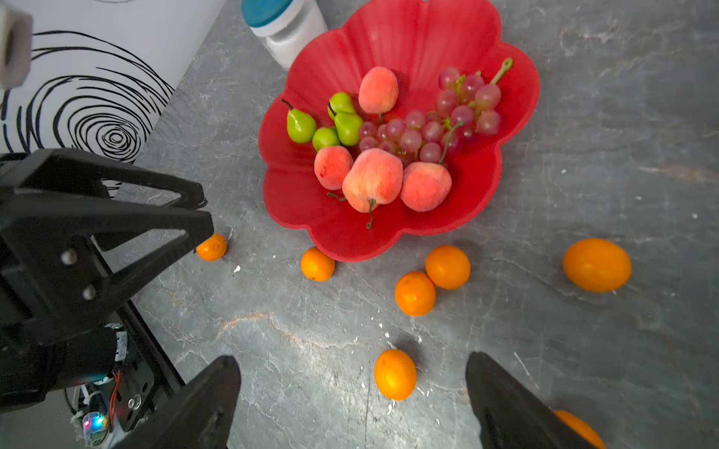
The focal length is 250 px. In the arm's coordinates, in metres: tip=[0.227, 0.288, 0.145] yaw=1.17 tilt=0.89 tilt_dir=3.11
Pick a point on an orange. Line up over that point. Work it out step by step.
Orange: pixel (396, 375)
Spot straight below the gripper: (413, 339)
Error right in the image ≈ -0.010 m
Error up in the image ≈ -0.020 m
Image right, in the arm's axes = (cos(yaw), sin(yaw)) = (cos(1.17), sin(1.17)) = (0.390, 0.921)
Image up, in the arm's axes = (-sin(yaw), cos(yaw)) = (-0.921, 0.390)
Move = error right * image right + error up * image up = -0.010 * (0.390, 0.921) + (-0.020) * (-0.921, 0.390) = (0.015, -0.017) m
Target = tip + move = (0.227, 0.288) + (0.015, -0.017) = (0.242, 0.271) m
Length of the move = sqrt(0.015^2 + (-0.017)^2) = 0.023 m
Lined up to begin with (within 0.02 m)? 0.023 >= 0.02, so no
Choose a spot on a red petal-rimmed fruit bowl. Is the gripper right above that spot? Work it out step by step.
Red petal-rimmed fruit bowl: pixel (409, 34)
Spot straight below the gripper: (413, 339)
Error right in the image ≈ 0.025 m
Error up in the image ≈ 0.274 m
Image right, in the arm's axes = (cos(yaw), sin(yaw)) = (cos(1.17), sin(1.17)) = (0.390, 0.921)
Image up, in the arm's axes = (-sin(yaw), cos(yaw)) = (-0.921, 0.390)
Move = error right * image right + error up * image up = 0.025 * (0.390, 0.921) + 0.274 * (-0.921, 0.390) = (-0.243, 0.130) m
Target = tip + move = (0.227, 0.288) + (-0.243, 0.130) = (-0.016, 0.418) m
Length of the move = sqrt((-0.243)^2 + 0.130^2) = 0.276 m
Lined up (within 0.02 m)? 0.276 >= 0.02, so no
